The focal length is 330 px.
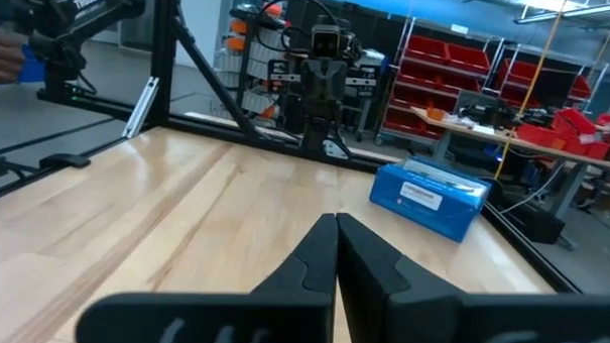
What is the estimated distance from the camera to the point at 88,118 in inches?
26.57

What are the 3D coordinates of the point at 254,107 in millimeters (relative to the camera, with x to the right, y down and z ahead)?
(-410, -519, 2631)

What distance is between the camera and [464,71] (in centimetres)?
354.0

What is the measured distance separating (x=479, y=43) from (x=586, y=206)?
2.08 meters

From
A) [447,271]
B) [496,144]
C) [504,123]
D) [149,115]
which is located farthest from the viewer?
[496,144]

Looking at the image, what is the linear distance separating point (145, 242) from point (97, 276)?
0.211 feet

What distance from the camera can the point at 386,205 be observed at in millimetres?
570

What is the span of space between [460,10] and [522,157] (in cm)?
210.4

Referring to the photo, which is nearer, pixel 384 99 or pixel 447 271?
pixel 447 271

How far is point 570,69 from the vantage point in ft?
11.64

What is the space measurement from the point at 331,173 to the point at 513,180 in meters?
3.59

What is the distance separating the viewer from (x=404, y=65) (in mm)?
3634

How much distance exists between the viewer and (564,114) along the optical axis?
7.686 ft

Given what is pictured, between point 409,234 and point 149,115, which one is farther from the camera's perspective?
point 149,115

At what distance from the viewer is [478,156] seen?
288.6cm

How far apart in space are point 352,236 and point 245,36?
8.358 feet

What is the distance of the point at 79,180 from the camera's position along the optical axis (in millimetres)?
437

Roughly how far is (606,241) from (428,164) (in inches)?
126.74

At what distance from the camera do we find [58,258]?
0.30m

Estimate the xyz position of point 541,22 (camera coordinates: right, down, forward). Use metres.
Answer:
(2.993, -1.879, 4.113)

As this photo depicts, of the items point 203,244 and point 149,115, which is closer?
point 203,244

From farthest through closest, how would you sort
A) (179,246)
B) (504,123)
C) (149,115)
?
(504,123), (149,115), (179,246)

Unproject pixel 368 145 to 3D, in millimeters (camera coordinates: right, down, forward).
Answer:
(719, -292, 3706)
